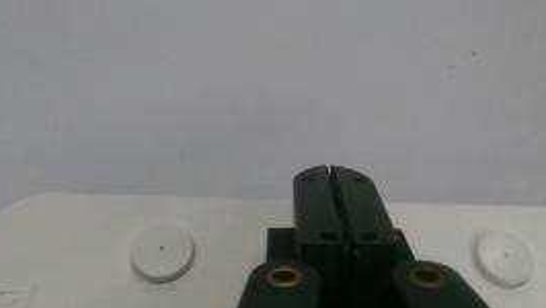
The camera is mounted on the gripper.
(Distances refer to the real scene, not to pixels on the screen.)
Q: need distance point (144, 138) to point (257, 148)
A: Looks like 0.043 m.
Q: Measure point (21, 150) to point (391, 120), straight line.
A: Best guess: 0.141 m.
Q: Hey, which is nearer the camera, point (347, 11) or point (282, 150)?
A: Point (282, 150) is in front.
